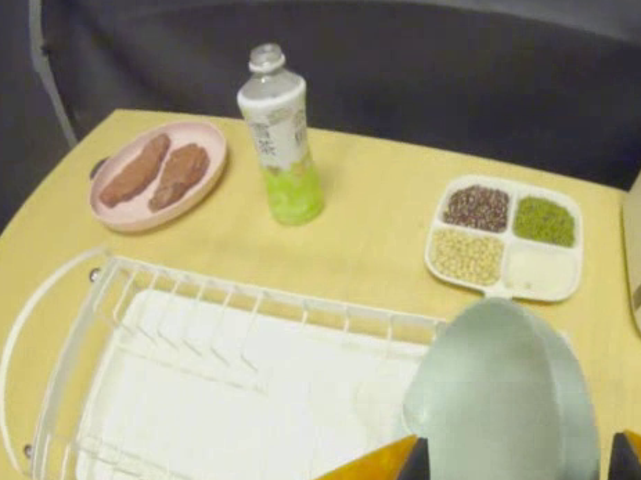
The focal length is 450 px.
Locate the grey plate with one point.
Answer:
(501, 461)

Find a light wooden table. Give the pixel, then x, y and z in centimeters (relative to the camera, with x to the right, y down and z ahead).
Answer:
(346, 248), at (3.0, 1.1, 50.5)

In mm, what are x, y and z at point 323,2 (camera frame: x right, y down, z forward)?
(-39, -369, 541)

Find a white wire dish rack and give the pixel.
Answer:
(180, 400)

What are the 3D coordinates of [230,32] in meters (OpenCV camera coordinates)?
(-0.186, -0.365, 0.634)

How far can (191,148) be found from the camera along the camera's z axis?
654mm

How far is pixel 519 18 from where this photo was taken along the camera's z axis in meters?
0.45

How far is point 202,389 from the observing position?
401 millimetres

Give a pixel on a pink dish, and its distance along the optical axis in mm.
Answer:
(158,174), 633 mm

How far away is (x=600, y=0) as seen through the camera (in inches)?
14.91

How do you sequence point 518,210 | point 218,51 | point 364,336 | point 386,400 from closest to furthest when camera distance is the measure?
point 386,400 → point 364,336 → point 518,210 → point 218,51

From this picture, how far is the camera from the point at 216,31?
0.64 meters

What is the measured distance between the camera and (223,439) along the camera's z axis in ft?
1.19

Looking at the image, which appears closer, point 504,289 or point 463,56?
point 504,289

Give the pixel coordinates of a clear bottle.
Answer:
(278, 136)

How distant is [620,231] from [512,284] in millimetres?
191

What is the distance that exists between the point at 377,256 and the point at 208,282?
0.19 metres

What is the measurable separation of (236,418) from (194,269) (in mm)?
203

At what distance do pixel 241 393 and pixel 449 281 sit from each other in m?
0.25

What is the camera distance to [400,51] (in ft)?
1.83

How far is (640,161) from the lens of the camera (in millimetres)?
509

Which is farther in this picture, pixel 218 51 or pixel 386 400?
pixel 218 51
